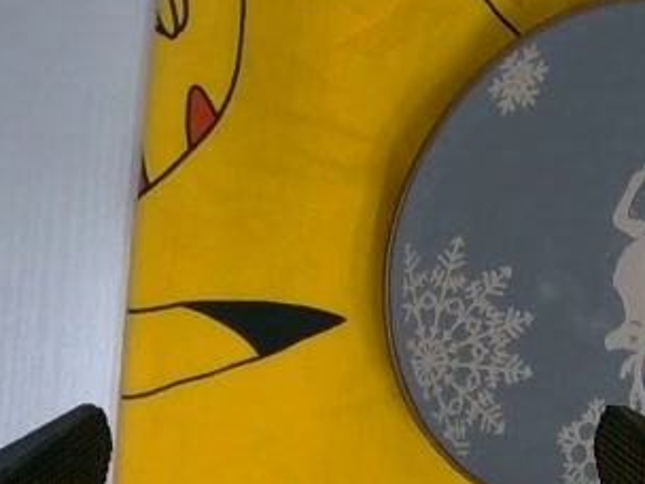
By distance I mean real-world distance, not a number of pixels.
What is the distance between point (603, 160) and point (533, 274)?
53 mm

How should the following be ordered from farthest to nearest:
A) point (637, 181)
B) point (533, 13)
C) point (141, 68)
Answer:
point (637, 181) → point (533, 13) → point (141, 68)

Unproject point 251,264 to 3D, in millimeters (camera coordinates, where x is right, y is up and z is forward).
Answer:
(-26, -9, 309)

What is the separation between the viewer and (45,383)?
303 millimetres

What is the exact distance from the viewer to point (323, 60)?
301mm

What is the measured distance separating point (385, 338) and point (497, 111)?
96 millimetres

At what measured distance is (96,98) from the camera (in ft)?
0.945

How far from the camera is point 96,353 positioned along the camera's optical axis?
11.99 inches

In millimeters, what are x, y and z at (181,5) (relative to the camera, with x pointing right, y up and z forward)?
(-46, 78, 287)

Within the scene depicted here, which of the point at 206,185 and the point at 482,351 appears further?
the point at 482,351

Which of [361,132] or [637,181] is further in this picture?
[637,181]

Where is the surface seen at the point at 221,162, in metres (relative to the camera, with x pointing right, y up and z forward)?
(-0.035, 0.027, 0.299)

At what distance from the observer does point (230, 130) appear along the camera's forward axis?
0.977ft

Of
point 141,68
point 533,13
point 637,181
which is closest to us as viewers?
point 141,68

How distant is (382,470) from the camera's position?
0.338 m

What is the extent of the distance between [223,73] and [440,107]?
0.080 metres

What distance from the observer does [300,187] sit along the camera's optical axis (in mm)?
307

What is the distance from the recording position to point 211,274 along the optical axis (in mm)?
306

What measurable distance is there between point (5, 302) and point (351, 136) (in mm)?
135

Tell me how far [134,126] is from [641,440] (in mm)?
214

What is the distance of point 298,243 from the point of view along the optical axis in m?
0.311

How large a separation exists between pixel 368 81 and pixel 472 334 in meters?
0.106

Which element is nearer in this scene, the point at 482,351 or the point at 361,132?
the point at 361,132
